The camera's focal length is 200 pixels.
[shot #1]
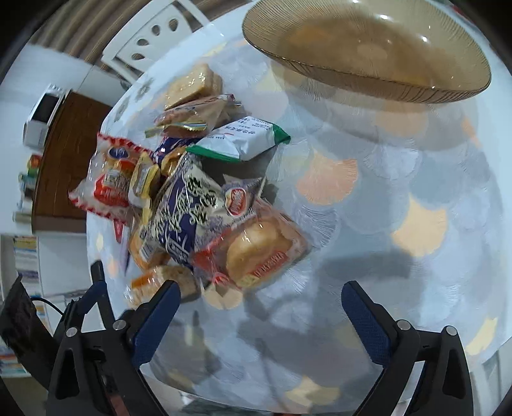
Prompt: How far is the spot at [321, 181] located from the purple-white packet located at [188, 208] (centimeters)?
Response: around 11.0 cm

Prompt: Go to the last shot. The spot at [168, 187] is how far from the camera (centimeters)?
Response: around 16.5 cm

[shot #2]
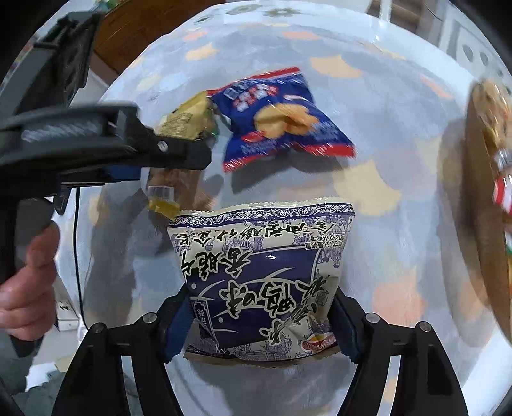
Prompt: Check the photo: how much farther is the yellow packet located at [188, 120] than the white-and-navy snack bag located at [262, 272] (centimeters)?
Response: around 2.8 cm

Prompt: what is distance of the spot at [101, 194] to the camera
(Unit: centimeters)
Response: around 15.8 cm

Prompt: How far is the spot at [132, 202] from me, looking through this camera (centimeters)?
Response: around 14.3 cm

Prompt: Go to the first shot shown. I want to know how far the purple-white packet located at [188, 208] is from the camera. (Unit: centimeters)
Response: around 15.2 cm

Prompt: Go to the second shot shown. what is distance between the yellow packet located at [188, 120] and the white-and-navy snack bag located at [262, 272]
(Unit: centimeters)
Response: around 10.1 cm

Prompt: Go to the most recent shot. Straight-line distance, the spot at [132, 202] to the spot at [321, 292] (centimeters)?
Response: around 15.6 cm

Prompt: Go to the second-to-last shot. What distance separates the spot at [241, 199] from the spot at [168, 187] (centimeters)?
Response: around 7.1 cm

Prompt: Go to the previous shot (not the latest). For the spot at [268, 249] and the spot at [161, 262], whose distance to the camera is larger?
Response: the spot at [161, 262]

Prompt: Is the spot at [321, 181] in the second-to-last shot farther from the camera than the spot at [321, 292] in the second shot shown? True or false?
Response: true

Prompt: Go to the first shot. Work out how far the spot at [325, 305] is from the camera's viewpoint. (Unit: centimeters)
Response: around 14.3 cm

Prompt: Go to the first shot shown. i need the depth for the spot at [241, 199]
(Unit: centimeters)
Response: around 15.3 cm

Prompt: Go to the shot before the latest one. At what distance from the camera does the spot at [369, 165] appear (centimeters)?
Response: around 13.5 cm

